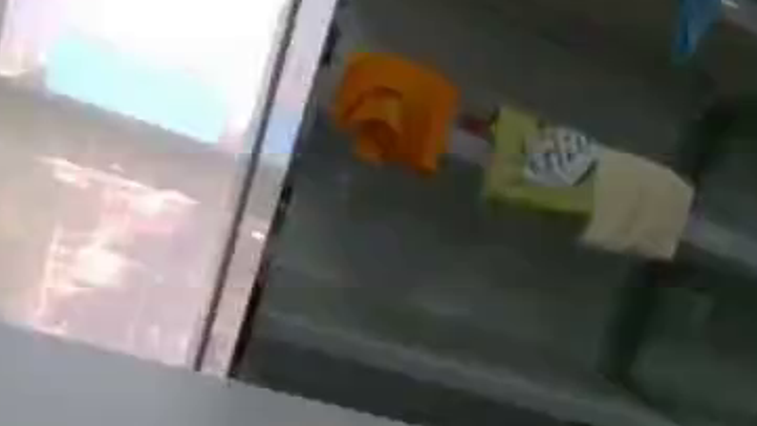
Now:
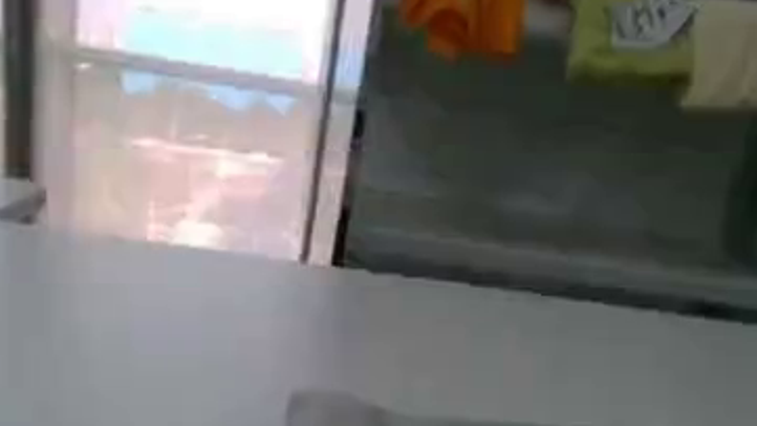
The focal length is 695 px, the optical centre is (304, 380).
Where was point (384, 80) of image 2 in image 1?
[310, 169]
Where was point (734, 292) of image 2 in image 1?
[611, 418]
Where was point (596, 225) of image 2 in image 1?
[492, 333]
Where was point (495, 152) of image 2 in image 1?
[406, 250]
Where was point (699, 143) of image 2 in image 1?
[590, 271]
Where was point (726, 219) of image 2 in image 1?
[607, 343]
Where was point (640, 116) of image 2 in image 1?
[541, 238]
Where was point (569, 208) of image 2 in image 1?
[469, 313]
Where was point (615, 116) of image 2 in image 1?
[519, 234]
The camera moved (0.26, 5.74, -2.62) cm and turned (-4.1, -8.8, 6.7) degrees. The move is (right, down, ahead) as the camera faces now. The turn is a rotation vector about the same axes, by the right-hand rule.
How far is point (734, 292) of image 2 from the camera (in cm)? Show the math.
Same point in image 1: (611, 418)
Lens distortion: small
Without the rotation = (611, 418) rotated by (4.1, 8.8, -6.7) degrees = (749, 324)
Disparity in y = 324 - 292 = 32 px
Pixels from centre = 324 - 380 = -56 px
Depth = (focal length · move down - pixels from centre · move ahead) / disparity = (695 · 5.74 - (-56) · (-2.62)) / 32 = (3989.3 - 146.72) / 32 = 3842.58 / 32 = 120.1 cm
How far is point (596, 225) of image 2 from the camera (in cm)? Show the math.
Same point in image 1: (492, 333)
Lens distortion: small
Without the rotation = (492, 333) rotated by (4.1, 8.8, -6.7) degrees = (604, 249)
Disparity in y = 249 - 225 = 24 px
Pixels from centre = 249 - 380 = -131 px
Depth = (focal length · move down - pixels from centre · move ahead) / disparity = (695 · 5.74 - (-131) · (-2.62)) / 24 = (3989.3 - 343.22) / 24 = 3646.08 / 24 = 151.9 cm
